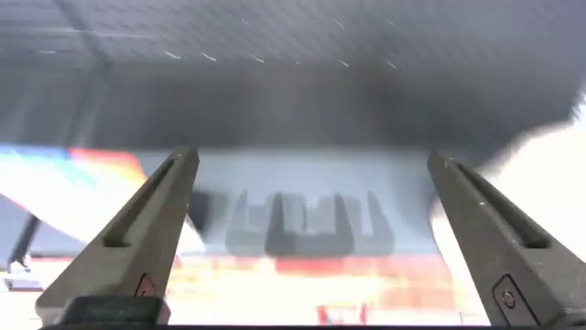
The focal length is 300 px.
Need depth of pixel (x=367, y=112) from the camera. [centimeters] 41.4 cm, roughly.
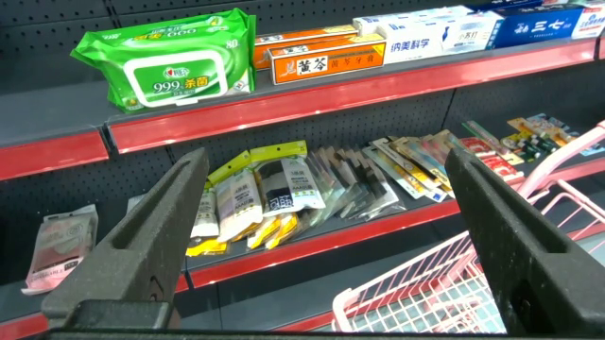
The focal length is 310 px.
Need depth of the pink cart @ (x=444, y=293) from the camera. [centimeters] 107.5 cm, roughly.
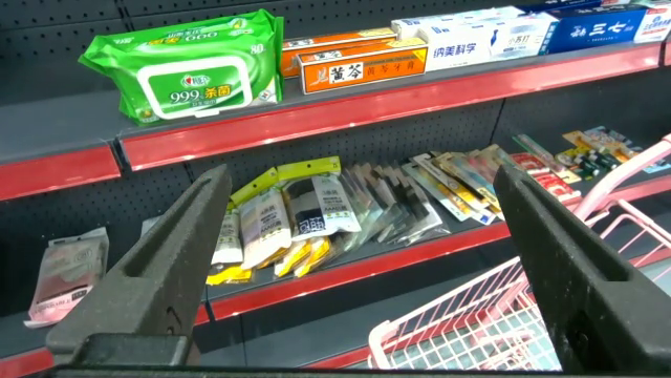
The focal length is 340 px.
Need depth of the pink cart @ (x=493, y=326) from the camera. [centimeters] 107.2 cm, roughly.
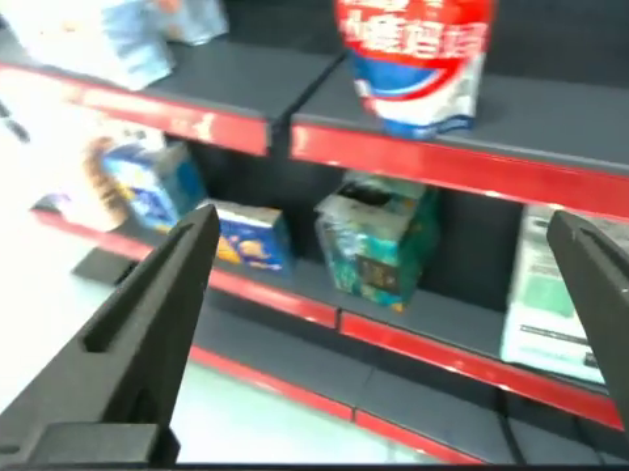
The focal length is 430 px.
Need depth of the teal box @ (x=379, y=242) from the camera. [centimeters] 60.1 cm, roughly.
